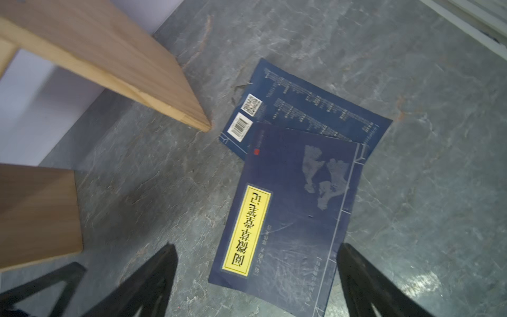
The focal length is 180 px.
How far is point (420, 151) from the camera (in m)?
0.18
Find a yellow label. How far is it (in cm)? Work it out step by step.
Position in the image: (240, 252)
Opposite edges: (234, 226), (259, 234)
Size in pixels = √((259 - 234)² + (234 - 226)²) = 26 px
Real size ≈ 3.1 cm
Distance from the camera = focal length · real size / size in pixels = 180 · 3.1 / 26 = 21.5 cm
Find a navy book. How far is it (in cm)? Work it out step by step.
Position in the image: (287, 220)
Opposite edges: (231, 203), (345, 234)
Size in pixels = √((345 - 231)² + (234 - 203)²) = 118 px
Real size ≈ 12.7 cm
Distance from the camera = focal length · real size / size in pixels = 180 · 12.7 / 118 = 19.4 cm
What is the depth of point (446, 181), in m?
0.17
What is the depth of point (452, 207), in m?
0.17
